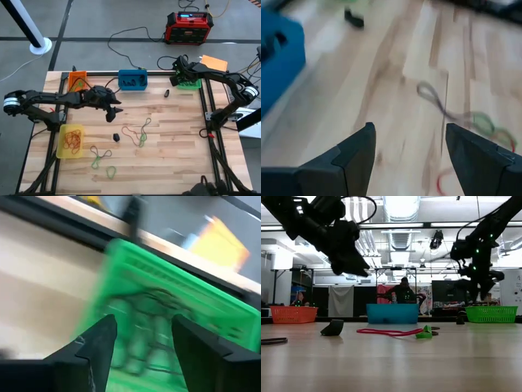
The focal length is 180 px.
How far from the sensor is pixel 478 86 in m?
0.335

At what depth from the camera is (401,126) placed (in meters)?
0.261

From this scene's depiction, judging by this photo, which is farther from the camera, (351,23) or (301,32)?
(351,23)

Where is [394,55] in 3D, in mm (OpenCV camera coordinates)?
(6, -83, 344)

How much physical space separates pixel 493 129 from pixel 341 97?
0.251 metres

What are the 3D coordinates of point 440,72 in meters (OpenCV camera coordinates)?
(0.094, -0.049, 0.338)

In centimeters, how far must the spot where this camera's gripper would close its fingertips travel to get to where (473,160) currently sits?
4.2

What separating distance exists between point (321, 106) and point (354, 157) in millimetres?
211

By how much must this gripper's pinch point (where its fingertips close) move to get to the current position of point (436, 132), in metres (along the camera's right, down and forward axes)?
(0.056, 0.033, 0.155)

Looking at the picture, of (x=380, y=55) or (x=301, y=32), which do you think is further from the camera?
(x=380, y=55)

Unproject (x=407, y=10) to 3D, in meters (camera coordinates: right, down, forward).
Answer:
(0.041, -0.218, 0.442)

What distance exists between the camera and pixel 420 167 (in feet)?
0.760

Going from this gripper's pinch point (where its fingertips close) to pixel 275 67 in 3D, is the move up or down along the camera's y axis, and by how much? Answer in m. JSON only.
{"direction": "up", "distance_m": 0.057}

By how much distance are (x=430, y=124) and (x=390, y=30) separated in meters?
0.230

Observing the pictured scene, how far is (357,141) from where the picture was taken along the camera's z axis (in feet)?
0.258

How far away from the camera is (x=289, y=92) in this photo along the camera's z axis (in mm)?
262

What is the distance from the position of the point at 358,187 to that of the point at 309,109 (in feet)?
0.687

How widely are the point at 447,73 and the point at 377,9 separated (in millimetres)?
235

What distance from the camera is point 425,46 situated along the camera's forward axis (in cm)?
37.6

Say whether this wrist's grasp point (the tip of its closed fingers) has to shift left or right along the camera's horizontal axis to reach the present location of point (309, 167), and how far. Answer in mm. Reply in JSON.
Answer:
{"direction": "left", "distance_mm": 39}

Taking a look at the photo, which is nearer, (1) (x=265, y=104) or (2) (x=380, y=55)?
(1) (x=265, y=104)

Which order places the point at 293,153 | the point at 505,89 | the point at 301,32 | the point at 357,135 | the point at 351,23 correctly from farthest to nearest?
the point at 351,23
the point at 505,89
the point at 301,32
the point at 293,153
the point at 357,135

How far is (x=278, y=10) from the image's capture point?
35.4cm

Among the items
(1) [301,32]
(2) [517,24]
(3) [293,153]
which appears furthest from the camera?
(2) [517,24]

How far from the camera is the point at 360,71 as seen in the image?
308 millimetres

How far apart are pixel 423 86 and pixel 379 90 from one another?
3.18 inches

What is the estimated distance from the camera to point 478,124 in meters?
0.285
